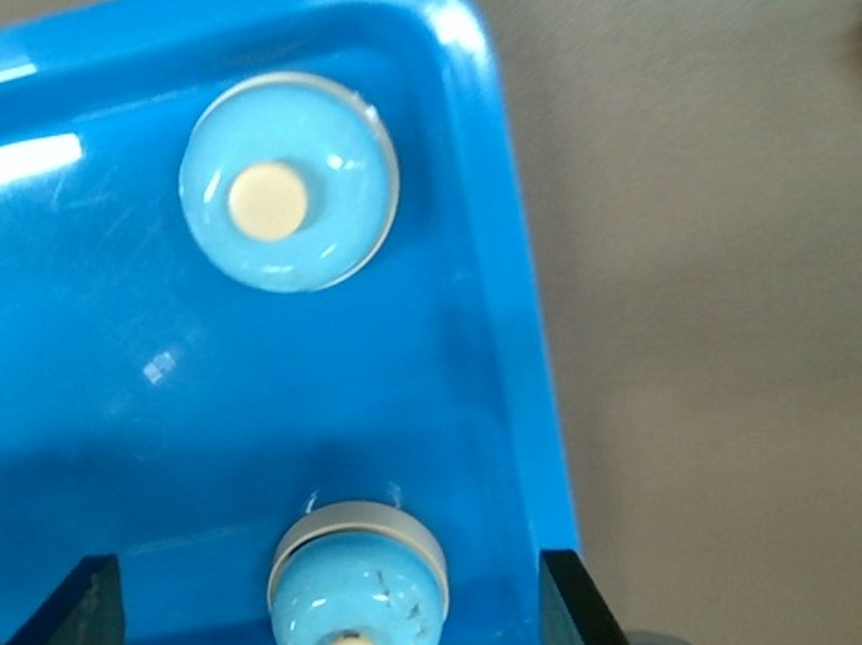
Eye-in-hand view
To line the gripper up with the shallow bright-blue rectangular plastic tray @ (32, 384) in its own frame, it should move 108 millimeters left and 23 millimeters up.
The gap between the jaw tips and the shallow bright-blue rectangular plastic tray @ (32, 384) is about 140 millimeters.
